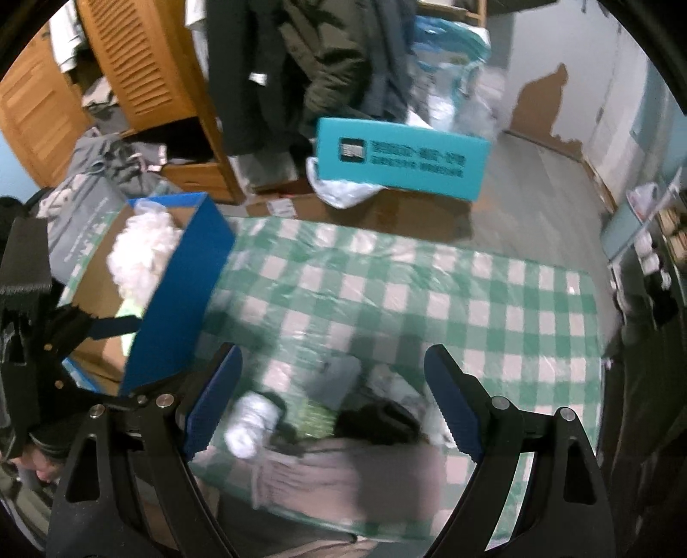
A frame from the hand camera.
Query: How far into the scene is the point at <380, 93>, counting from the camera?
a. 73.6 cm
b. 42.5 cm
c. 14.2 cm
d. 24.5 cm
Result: b
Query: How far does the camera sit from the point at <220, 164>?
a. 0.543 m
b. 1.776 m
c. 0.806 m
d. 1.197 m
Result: c
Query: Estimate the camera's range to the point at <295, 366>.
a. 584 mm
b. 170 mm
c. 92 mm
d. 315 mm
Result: d
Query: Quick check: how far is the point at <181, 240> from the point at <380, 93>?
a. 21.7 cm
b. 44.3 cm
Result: b
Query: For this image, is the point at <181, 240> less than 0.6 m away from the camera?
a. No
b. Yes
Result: b
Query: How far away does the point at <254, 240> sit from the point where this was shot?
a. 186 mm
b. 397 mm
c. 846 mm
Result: b
